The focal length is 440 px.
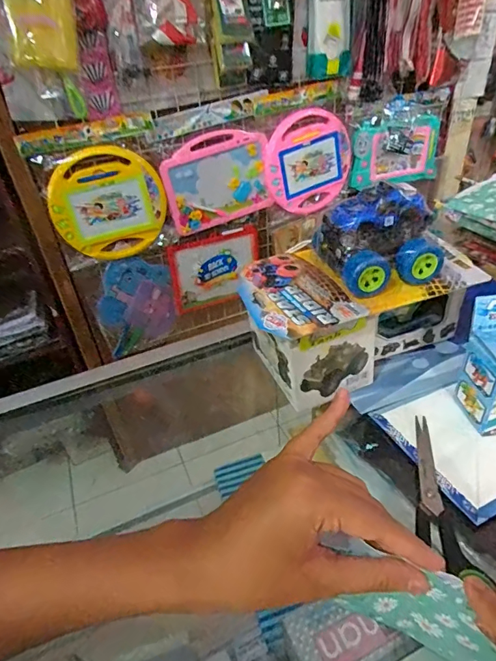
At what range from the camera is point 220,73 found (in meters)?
1.053

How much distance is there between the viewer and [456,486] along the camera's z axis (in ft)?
1.099

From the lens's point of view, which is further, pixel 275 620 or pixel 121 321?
pixel 121 321

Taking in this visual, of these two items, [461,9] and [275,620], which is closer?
[275,620]

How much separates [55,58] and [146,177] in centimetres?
31.4

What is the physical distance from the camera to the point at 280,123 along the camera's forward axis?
118.8 cm

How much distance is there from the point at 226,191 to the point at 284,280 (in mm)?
886

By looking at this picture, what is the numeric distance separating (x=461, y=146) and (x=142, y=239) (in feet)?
3.805

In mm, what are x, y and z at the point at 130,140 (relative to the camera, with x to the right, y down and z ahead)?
(-290, -470, 1081)

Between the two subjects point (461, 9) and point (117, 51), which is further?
point (461, 9)

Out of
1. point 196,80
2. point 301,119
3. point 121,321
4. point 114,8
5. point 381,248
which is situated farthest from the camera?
point 121,321

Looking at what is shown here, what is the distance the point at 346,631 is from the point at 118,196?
1051 millimetres

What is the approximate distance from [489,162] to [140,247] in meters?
1.602

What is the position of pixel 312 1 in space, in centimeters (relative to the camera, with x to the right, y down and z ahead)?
(15.5, -78.6, 104.6)

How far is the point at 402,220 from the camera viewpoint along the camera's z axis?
14.79 inches

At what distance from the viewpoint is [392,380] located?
434 mm

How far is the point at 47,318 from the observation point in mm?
1289

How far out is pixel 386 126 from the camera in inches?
51.14

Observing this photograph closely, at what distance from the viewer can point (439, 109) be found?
1331 mm

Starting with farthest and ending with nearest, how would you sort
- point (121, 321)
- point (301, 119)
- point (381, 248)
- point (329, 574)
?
point (121, 321)
point (301, 119)
point (381, 248)
point (329, 574)

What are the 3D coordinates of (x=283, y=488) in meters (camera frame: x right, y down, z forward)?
(0.017, 0.074, 0.205)

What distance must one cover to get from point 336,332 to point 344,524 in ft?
0.652

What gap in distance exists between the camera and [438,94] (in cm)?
129.4
